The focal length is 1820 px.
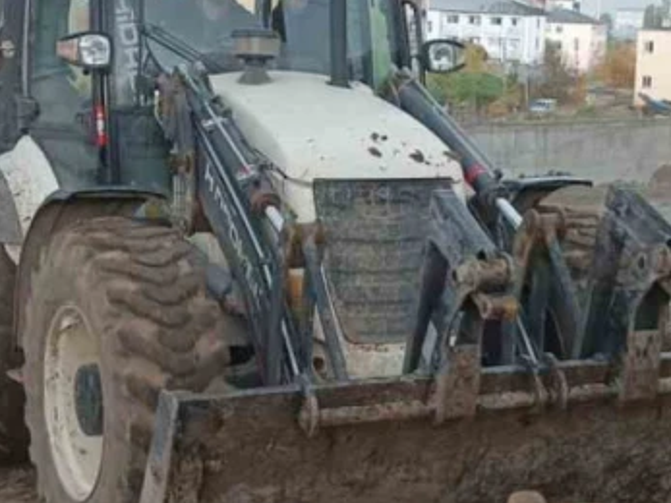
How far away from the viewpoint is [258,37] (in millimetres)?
7261

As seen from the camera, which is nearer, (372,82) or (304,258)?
(304,258)

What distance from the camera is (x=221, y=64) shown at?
290 inches

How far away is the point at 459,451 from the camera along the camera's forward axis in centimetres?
589

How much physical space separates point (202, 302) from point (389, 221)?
783 mm

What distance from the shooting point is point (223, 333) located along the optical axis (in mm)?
6349

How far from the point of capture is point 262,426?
18.3ft

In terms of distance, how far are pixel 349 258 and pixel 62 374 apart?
122 centimetres

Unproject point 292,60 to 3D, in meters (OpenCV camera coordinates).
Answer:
(-0.17, -0.78, 7.57)

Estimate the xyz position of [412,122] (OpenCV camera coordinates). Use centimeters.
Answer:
(30, -50, 705)

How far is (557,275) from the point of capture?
6.22 metres

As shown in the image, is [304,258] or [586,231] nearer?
[304,258]

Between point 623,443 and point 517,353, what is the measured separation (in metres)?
0.48

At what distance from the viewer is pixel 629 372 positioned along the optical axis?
593 cm

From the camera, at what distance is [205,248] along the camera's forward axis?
6903 mm

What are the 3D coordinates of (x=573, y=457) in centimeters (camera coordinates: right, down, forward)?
(80, 69, 605)

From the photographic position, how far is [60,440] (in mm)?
6893

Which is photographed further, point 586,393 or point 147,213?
point 147,213

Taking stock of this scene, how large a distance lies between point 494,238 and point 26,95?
2506 mm

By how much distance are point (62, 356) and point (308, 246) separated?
130 centimetres

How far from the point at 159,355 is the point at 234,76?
1601 mm
